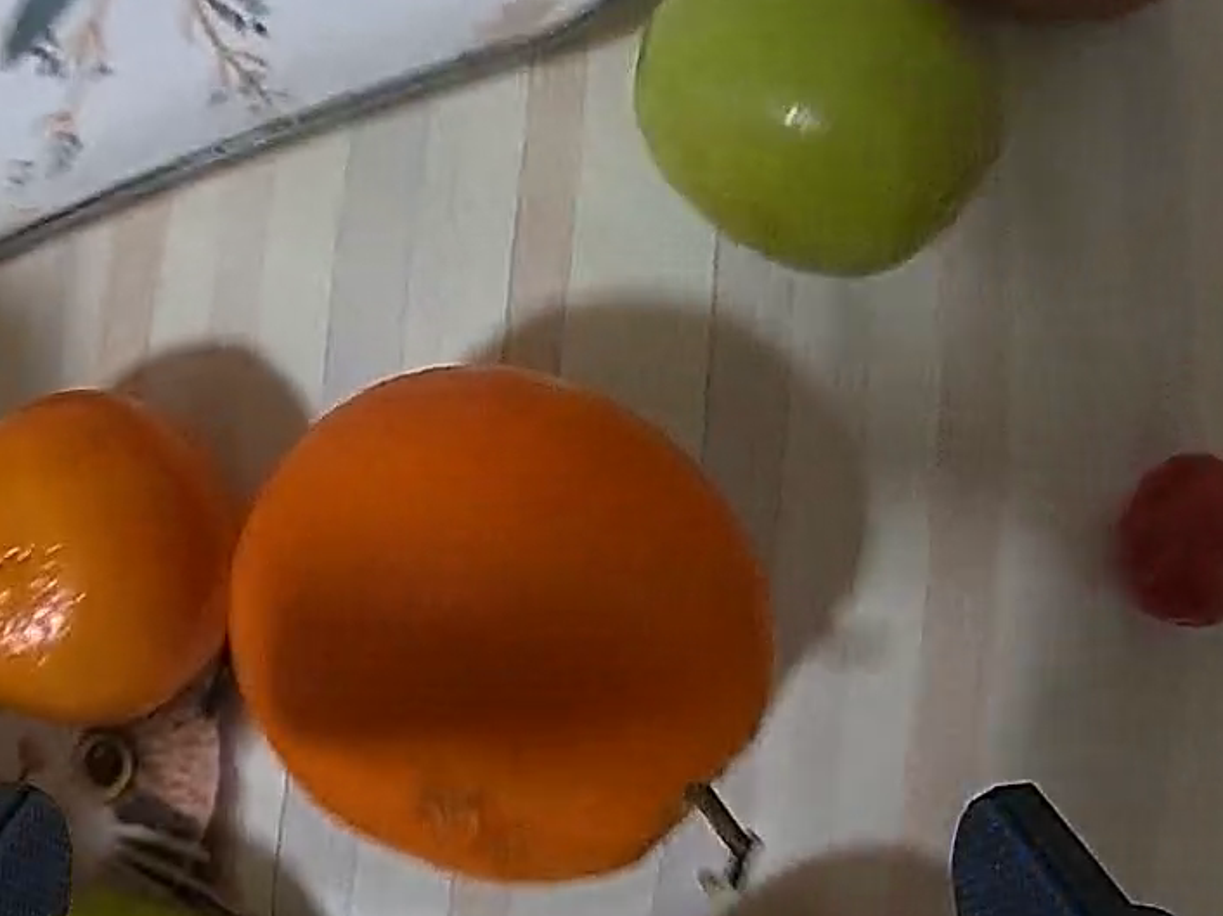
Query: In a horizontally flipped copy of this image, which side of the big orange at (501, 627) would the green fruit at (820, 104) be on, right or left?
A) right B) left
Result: B)
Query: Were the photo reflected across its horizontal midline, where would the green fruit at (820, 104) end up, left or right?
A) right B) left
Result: A)
